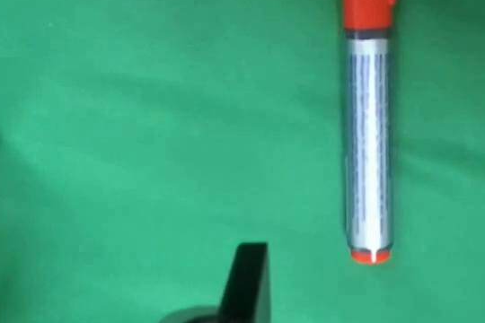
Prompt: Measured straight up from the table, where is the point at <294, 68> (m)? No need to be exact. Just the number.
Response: 0.00

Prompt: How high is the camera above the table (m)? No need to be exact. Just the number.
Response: 0.25

